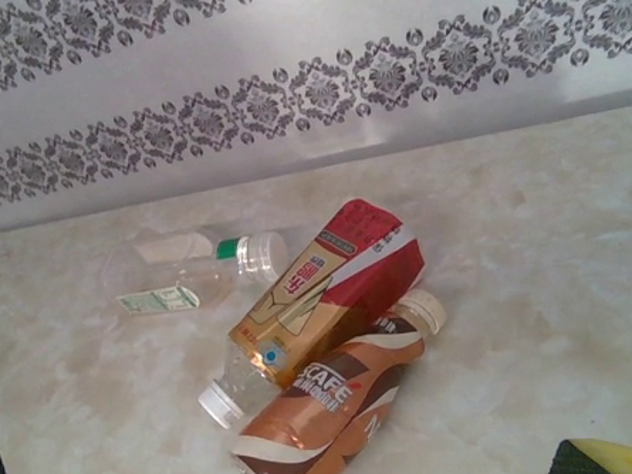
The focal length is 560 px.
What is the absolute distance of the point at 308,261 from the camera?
385 millimetres

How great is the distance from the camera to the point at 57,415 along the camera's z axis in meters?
0.46

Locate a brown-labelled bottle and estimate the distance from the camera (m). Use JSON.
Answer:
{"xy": [340, 400], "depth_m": 0.321}

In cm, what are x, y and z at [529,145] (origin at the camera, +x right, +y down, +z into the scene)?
(17.5, -7.5, 47.7)

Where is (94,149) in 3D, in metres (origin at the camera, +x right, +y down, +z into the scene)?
(-0.241, -0.095, 0.594)

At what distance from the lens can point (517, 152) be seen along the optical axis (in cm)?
47.6

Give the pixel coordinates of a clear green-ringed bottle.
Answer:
(183, 266)

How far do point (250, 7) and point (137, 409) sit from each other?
339mm

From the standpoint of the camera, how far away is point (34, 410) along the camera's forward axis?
0.47 metres

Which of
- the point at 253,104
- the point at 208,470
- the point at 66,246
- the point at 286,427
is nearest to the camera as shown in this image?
the point at 286,427

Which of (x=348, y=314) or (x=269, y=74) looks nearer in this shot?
(x=348, y=314)

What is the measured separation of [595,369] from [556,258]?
3.40 inches

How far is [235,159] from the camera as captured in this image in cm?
58.1

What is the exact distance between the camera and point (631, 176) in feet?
1.38

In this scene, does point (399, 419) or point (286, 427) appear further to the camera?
point (399, 419)

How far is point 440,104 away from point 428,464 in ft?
1.02

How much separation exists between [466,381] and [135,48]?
1.287 ft

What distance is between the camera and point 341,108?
1.714 feet

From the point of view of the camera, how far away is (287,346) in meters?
0.36
